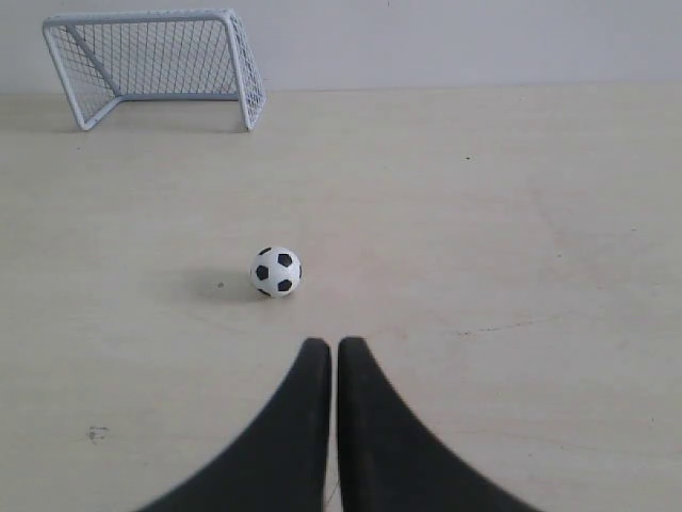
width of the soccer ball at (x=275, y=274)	0.034 m
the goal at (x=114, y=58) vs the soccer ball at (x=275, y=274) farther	The goal
